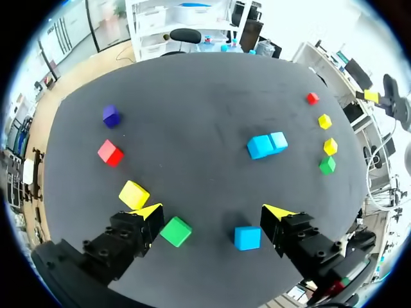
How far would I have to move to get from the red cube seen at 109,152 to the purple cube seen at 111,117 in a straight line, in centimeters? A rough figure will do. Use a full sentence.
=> distance from the red cube seen at 109,152 to the purple cube seen at 111,117 is roughly 8 centimeters
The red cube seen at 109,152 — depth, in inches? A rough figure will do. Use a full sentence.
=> Looking through the camera, the red cube seen at 109,152 is about 7 inches away.
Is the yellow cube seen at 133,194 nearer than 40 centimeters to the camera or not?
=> Yes.
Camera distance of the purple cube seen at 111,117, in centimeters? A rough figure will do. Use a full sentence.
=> Along the camera's viewing axis, the purple cube seen at 111,117 is 19 centimeters out.
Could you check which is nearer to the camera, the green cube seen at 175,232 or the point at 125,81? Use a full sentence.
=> Measured from the camera, the closer of the green cube seen at 175,232 and the point at 125,81 is the green cube seen at 175,232.
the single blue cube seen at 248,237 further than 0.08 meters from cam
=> Yes.
